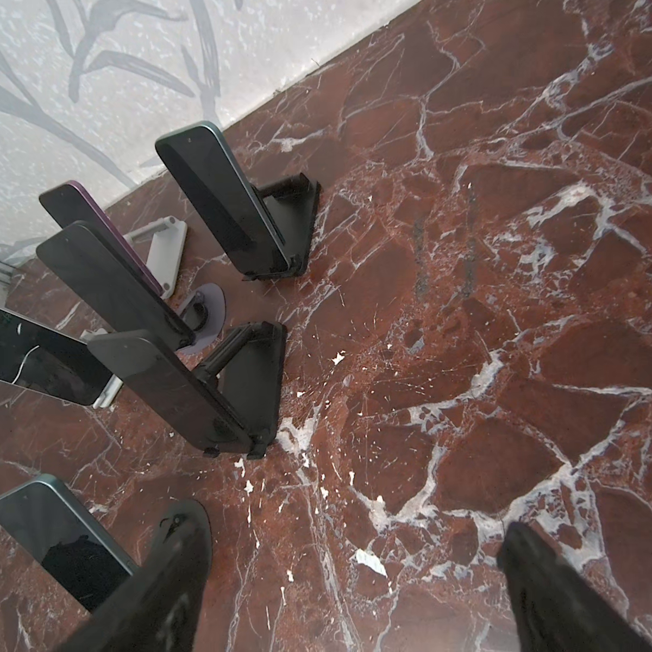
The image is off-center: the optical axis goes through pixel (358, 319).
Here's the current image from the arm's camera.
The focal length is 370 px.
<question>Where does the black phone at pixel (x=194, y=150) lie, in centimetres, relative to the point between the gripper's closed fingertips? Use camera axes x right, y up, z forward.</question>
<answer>(-12.9, 19.1, 21.5)</answer>
